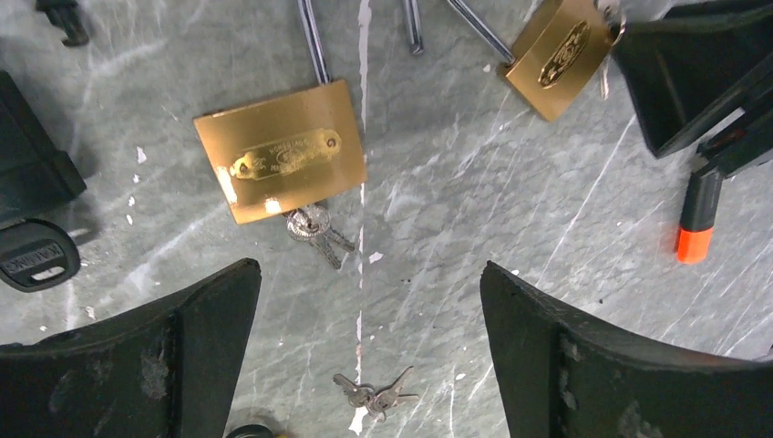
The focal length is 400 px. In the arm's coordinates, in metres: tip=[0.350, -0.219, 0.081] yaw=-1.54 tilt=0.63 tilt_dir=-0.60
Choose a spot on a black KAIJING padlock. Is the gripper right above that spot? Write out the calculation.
Black KAIJING padlock: pixel (41, 182)
Where the gripper would land: (324, 209)
Gap right in the picture ≈ -0.107 m
Gap up in the picture ≈ 0.031 m
Picture right, in the arm's axes = (cos(yaw), sin(yaw)) = (cos(-1.54), sin(-1.54)) = (0.031, -1.000)
Picture up, in the arm's axes = (-sin(yaw), cos(yaw)) = (1.000, 0.031)
Move = gap right × picture right + gap up × picture up = -0.107 × (0.031, -1.000) + 0.031 × (1.000, 0.031) = (0.028, 0.108) m
New position = tip + move = (0.350, -0.219) + (0.028, 0.108) = (0.378, -0.111) m
Length of the move = √(0.028² + 0.108²) = 0.112 m
Lined up (within 0.02 m)? 0.112 ≥ 0.02, so no
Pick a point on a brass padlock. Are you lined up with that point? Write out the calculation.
Brass padlock: pixel (283, 148)
Where the gripper would land: (324, 209)
Gap right in the picture ≈ -0.021 m
Gap up in the picture ≈ 0.037 m
Picture right, in the arm's axes = (cos(yaw), sin(yaw)) = (cos(-1.54), sin(-1.54)) = (0.031, -1.000)
Picture up, in the arm's axes = (-sin(yaw), cos(yaw)) = (1.000, 0.031)
Move = gap right × picture right + gap up × picture up = -0.021 × (0.031, -1.000) + 0.037 × (1.000, 0.031) = (0.036, 0.022) m
New position = tip + move = (0.350, -0.219) + (0.036, 0.022) = (0.386, -0.197) m
Length of the move = √(0.036² + 0.022²) = 0.042 m
Lined up (within 0.02 m)? 0.042 ≥ 0.02, so no
